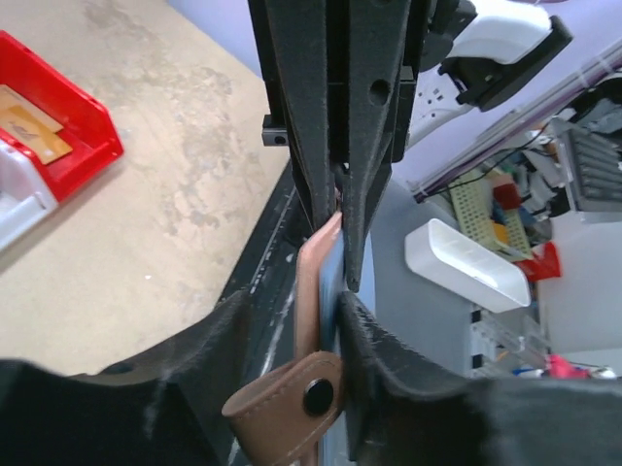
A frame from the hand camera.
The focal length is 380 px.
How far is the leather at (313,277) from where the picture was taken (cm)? That's 12.9 centimeters.
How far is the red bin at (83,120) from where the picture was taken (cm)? That's 49.9 centimeters.
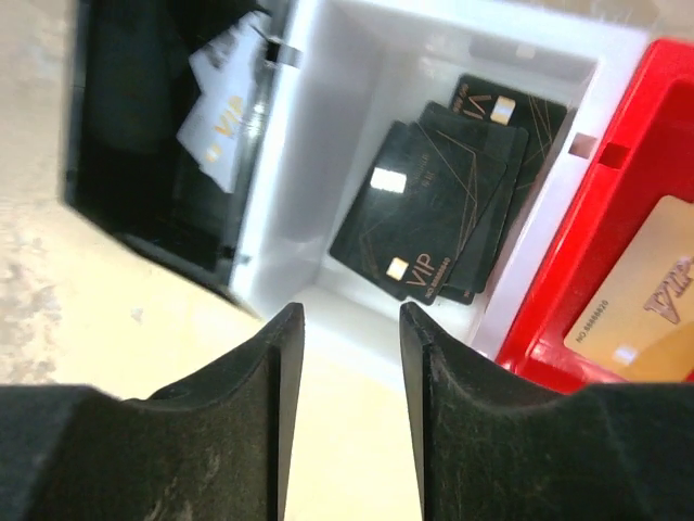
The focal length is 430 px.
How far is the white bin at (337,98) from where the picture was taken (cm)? That's 20.4 centimeters.
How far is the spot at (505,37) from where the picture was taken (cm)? That's 14.0 centimeters.
